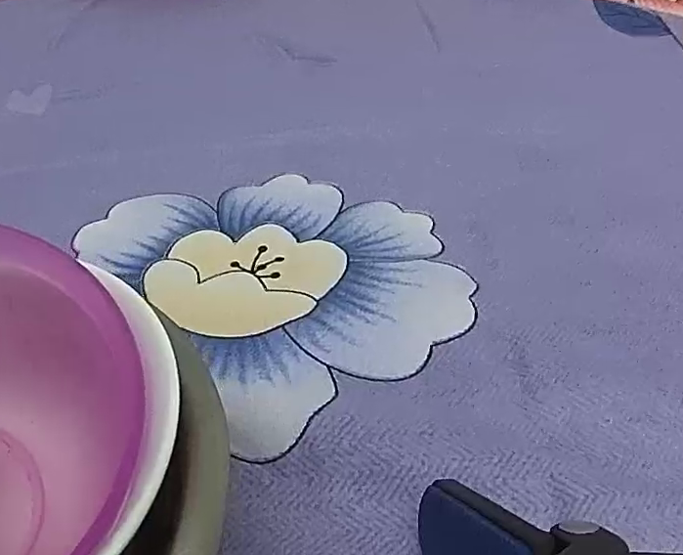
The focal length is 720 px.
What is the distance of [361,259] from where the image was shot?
0.772 ft

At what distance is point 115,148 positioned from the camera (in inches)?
12.65

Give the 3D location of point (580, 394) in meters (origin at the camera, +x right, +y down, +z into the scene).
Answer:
(0.063, 0.029, 0.182)

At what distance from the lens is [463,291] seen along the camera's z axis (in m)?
0.219

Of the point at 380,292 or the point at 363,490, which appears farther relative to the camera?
the point at 380,292

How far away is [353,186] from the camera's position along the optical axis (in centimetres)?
27.3

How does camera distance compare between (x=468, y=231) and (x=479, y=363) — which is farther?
(x=468, y=231)

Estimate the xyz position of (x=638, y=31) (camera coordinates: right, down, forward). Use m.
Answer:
(0.180, -0.142, 0.388)

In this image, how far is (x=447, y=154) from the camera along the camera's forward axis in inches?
11.31

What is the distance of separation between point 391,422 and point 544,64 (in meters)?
0.251

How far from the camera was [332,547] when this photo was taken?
0.151 m

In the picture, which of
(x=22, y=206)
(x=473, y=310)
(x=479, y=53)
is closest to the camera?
(x=473, y=310)

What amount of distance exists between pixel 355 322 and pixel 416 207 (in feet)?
0.215

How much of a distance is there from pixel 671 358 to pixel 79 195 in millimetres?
231

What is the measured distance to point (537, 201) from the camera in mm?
255

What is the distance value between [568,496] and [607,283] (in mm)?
82

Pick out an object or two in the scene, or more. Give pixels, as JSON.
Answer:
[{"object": "steel bowl", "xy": [190, 550]}]

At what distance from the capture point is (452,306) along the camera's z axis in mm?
214
